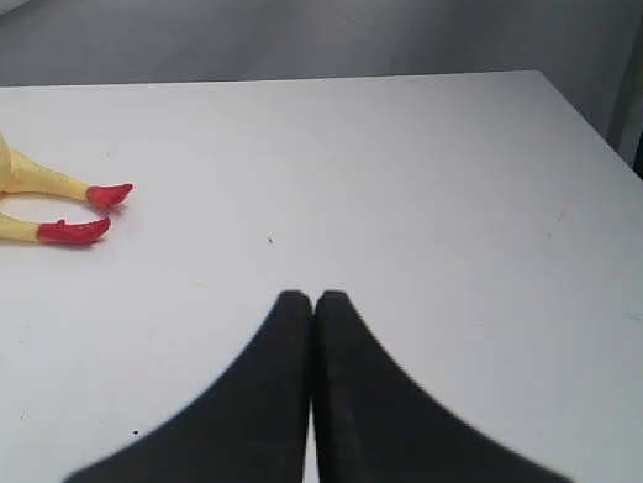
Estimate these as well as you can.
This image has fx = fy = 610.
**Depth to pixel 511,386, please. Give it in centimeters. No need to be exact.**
About 34 centimetres.

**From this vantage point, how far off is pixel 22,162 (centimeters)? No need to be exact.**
About 46 centimetres.

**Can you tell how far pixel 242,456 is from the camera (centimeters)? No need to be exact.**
About 6 centimetres.

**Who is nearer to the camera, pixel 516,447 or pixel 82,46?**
Pixel 516,447.

